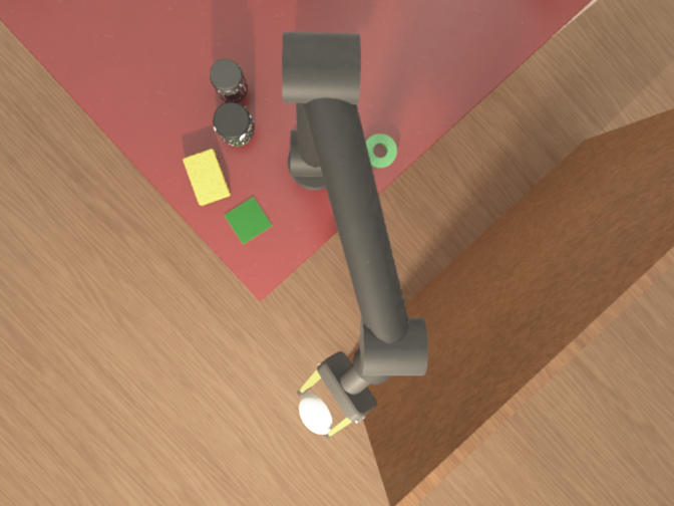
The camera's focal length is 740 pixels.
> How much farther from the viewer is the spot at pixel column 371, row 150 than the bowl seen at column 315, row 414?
~0.8 feet
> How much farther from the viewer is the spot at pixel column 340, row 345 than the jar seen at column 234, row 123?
~3.1 feet
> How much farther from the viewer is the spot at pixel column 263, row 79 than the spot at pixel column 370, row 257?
~1.9 feet
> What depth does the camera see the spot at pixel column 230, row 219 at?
~5.2 feet
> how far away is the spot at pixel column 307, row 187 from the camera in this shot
~5.1 feet
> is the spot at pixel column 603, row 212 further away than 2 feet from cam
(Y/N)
Y
